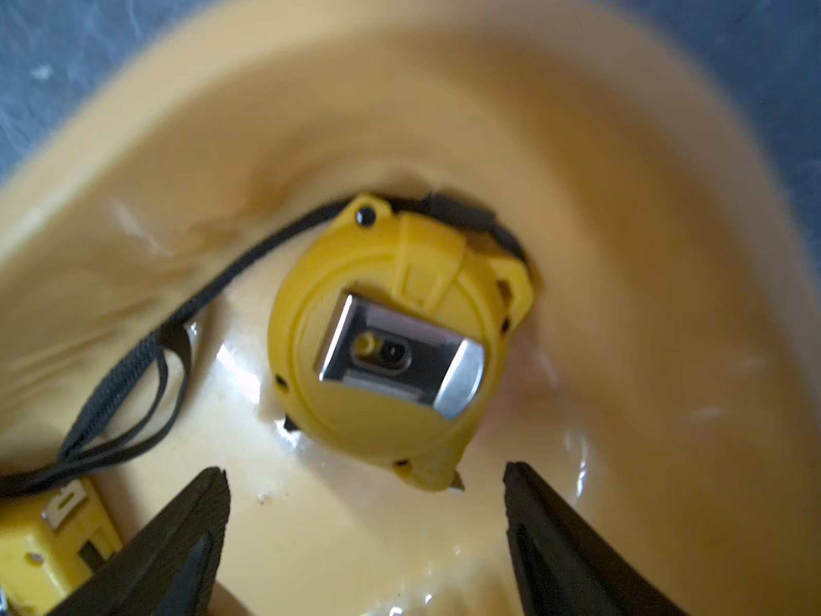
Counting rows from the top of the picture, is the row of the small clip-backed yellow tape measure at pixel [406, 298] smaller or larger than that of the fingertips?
smaller
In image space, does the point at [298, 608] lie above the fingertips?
no
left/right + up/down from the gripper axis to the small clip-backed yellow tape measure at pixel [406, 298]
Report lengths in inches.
right by 0.3 inches, up by 2.1 inches
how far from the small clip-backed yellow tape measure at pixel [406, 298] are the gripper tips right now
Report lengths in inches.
2.2 inches
